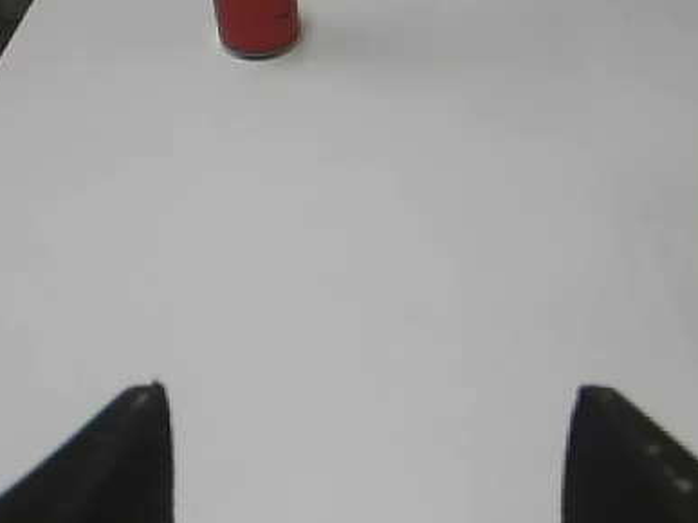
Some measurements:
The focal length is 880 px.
(1) What's the distance to the spot at 240,165 from the camera position, in inches?
Solution: 20.7 in
(2) In terms of distance to the camera, which is greater: the spot at 554,71 or the spot at 478,473?
Solution: the spot at 554,71
(3) Okay, how far behind the spot at 677,323 does the spot at 316,42 sit, in inches?
Solution: 6.5 in
